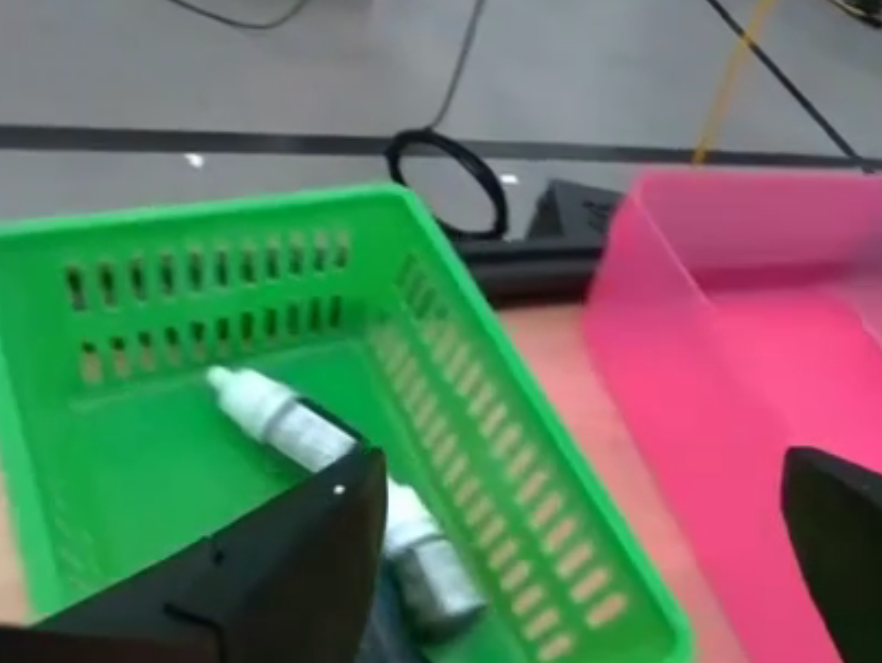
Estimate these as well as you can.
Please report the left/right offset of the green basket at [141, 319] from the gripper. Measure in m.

It's 0.111 m to the left.

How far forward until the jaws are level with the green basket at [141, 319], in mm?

85 mm from the fingertips.

